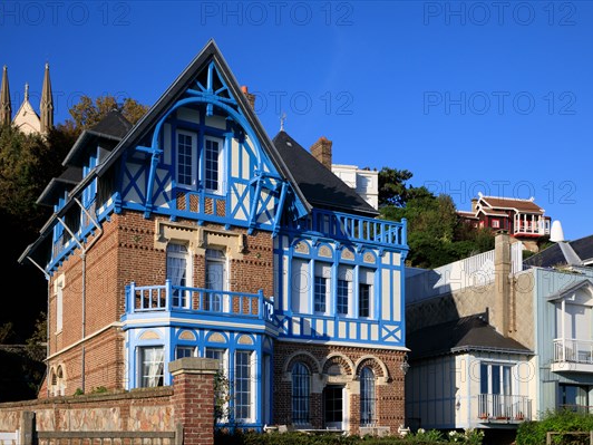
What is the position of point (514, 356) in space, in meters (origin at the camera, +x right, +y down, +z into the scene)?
(7.31, 4.48, 32.65)

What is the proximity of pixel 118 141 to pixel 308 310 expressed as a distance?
714cm

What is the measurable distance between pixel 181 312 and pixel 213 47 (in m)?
6.93

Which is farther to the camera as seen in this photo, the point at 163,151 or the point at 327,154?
the point at 327,154

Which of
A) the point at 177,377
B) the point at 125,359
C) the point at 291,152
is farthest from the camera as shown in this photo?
the point at 291,152

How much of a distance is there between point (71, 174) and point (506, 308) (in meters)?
15.5

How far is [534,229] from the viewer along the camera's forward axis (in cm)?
7382

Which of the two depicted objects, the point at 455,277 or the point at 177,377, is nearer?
the point at 177,377

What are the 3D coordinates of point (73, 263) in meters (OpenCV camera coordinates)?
(-6.54, 1.21, 28.69)

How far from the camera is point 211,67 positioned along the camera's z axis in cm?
2541

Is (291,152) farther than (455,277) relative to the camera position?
No

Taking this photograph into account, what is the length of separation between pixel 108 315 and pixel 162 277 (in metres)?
1.65

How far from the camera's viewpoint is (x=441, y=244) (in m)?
57.3

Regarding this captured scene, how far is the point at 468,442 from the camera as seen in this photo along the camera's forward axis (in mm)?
28808

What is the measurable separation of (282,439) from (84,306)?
358 inches

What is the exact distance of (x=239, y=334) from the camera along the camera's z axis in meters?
24.4

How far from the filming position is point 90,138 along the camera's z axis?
26830 millimetres

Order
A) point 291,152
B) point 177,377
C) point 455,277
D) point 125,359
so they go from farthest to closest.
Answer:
point 455,277
point 291,152
point 125,359
point 177,377

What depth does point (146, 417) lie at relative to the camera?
15.8 m

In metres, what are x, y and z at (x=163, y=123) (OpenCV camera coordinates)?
(-3.40, -2.53, 24.99)

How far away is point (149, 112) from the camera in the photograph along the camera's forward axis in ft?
79.4

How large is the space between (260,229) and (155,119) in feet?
14.4

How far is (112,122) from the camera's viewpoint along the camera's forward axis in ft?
90.2
